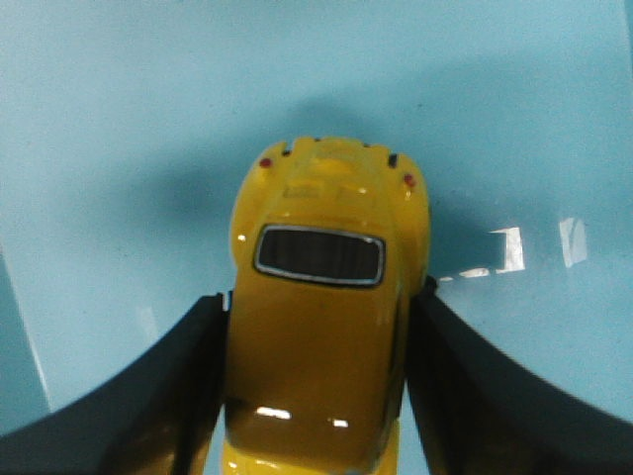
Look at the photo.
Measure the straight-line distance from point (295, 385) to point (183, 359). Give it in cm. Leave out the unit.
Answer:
2.3
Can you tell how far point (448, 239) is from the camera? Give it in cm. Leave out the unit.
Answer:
16.5
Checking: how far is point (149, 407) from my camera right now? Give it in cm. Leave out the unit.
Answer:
7.2
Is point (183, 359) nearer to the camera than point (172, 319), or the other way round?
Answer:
point (183, 359)
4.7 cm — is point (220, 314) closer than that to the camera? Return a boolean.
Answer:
False
